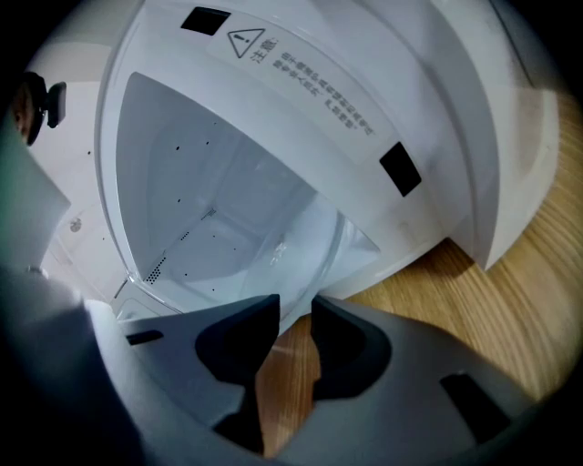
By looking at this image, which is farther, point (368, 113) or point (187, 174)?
point (187, 174)

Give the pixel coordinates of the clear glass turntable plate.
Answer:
[320,246]

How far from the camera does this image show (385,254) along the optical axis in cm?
7.2

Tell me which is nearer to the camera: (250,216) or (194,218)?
(194,218)

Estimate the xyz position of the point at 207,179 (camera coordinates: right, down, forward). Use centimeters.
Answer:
(-18.0, -10.1, 24.5)

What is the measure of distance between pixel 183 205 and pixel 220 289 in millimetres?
181

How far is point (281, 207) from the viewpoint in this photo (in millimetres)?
329

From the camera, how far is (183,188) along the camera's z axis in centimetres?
19.1

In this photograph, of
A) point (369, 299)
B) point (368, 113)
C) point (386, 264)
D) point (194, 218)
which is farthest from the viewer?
point (194, 218)

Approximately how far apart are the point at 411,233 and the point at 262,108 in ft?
0.291

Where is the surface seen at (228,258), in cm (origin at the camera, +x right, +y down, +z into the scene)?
(-16.2, 7.0, 30.9)

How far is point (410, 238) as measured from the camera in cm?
6.4

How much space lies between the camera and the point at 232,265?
0.304 metres

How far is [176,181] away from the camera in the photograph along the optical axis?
0.162m

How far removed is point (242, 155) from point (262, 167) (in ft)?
0.161

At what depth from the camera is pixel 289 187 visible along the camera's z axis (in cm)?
29.4

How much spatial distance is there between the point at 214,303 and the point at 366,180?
11.50 inches

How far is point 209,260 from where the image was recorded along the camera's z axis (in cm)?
27.1
